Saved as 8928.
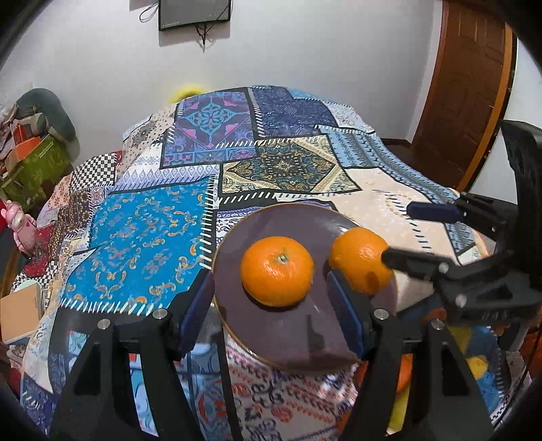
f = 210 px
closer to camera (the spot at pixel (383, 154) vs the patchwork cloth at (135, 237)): the patchwork cloth at (135, 237)
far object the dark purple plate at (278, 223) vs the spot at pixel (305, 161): the spot at pixel (305, 161)
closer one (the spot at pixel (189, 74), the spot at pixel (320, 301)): the spot at pixel (320, 301)
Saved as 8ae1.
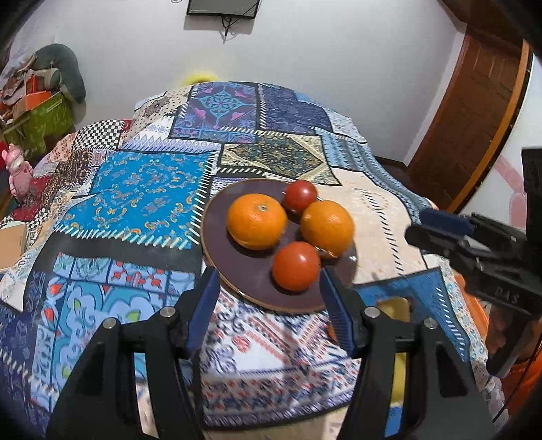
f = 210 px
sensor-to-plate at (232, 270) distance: 20 centimetres
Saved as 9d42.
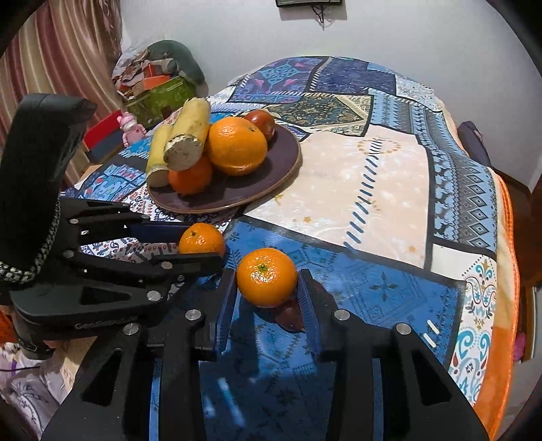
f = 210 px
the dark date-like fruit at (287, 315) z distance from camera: 12 centimetres
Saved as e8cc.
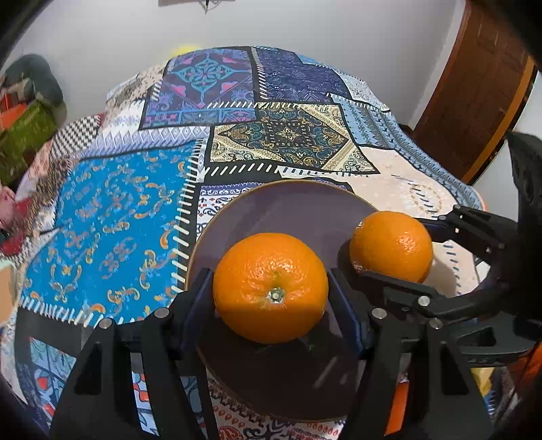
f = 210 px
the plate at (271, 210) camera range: 17 centimetres
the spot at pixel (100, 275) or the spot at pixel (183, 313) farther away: the spot at pixel (100, 275)
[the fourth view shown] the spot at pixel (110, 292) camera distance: 12 centimetres
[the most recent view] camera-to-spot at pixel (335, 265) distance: 16 centimetres
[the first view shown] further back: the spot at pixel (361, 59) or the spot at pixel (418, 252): the spot at pixel (361, 59)
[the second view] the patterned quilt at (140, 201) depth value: 24 centimetres
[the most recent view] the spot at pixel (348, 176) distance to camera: 25 centimetres
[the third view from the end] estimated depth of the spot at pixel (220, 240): 22 centimetres
